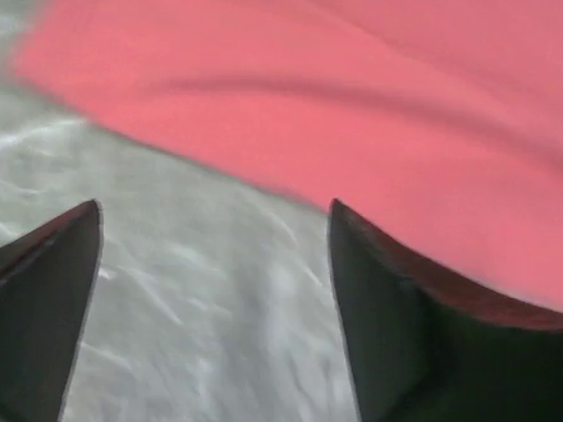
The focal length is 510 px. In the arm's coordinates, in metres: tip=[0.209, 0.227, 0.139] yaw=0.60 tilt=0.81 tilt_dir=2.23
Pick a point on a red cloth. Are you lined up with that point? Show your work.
Red cloth: pixel (387, 30)
Where the gripper would land if lowered straight down: (237, 169)
Gap right in the image ≈ 0.079 m
Gap up in the image ≈ 0.074 m
Image right, in the arm's axes = (cos(yaw), sin(yaw)) = (cos(0.60), sin(0.60)) = (0.825, 0.565)
Image up, in the arm's axes = (-sin(yaw), cos(yaw)) = (-0.565, 0.825)
Move = gap right × image right + gap up × image up = 0.079 × (0.825, 0.565) + 0.074 × (-0.565, 0.825) = (0.023, 0.106) m
New position = tip + move = (0.209, 0.227) + (0.023, 0.106) = (0.232, 0.333) m
Length of the move = √(0.023² + 0.106²) = 0.108 m
Lined up (within 0.02 m)? 0.108 ≥ 0.02, so no
